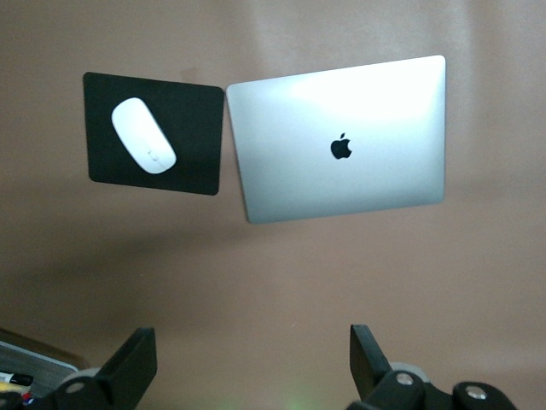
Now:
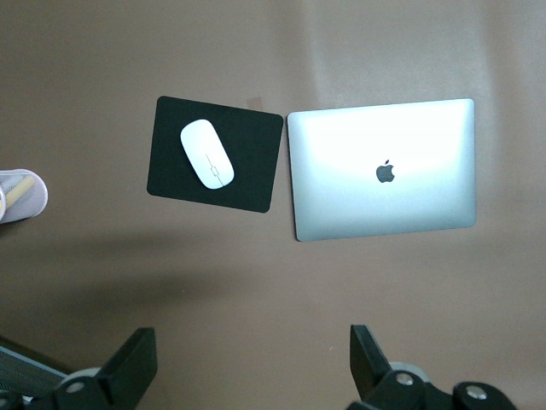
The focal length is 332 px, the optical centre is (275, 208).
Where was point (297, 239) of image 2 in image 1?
[249, 222]
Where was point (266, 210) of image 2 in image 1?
[215, 192]
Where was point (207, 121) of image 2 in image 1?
[139, 100]
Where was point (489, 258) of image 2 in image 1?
[458, 234]
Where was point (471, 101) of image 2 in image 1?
[442, 58]
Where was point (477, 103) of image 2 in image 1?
[449, 60]
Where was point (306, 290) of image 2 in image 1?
[264, 272]
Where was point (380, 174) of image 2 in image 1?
[336, 150]
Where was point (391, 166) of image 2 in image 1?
[347, 141]
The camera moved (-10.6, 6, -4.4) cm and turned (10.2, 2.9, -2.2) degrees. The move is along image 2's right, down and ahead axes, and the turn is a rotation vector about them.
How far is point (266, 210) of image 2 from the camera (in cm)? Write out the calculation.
In image 1: (215, 192)
Lens distortion: small
With the camera's turn undone = (215, 192) rotated by (-10.2, -2.9, 2.2) degrees = (196, 249)
Parallax in x = 196 - 266 = -70 px
Pixels from centre = 196 - 275 = -79 px
Depth = (focal length · move right - pixels from centre · move ahead) / parallax = (332 · (-10.6) - (-79) · (-4.4)) / (-70) = (-3519.2 - 347.6) / (-70) = -3866.8 / (-70) = 55.2 cm
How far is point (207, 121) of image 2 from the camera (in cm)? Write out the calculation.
In image 1: (139, 100)
Lens distortion: small
With the camera's turn undone = (139, 100) rotated by (-10.2, -2.9, 2.2) degrees = (128, 156)
Parallax in x = 128 - 207 = -79 px
Pixels from centre = 128 - 275 = -147 px
Depth = (focal length · move right - pixels from centre · move ahead) / parallax = (332 · (-10.6) - (-147) · (-4.4)) / (-79) = (-3519.2 - 646.8) / (-79) = -4166 / (-79) = 52.7 cm
